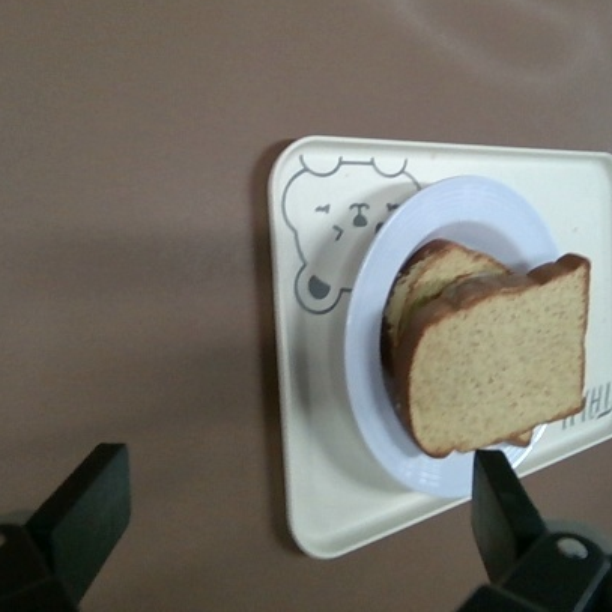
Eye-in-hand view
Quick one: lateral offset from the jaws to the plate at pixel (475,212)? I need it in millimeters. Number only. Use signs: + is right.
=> 107
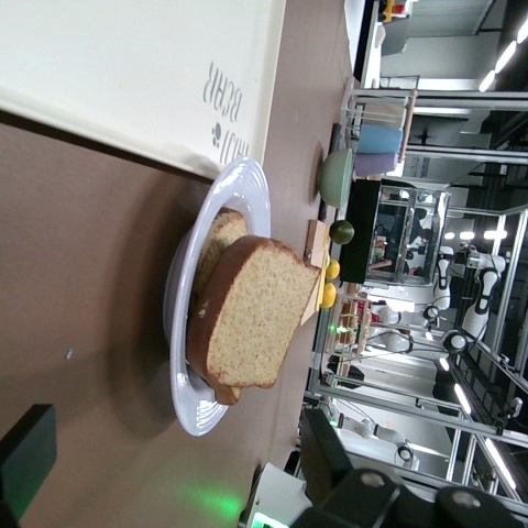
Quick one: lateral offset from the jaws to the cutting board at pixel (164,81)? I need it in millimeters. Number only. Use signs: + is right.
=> -14
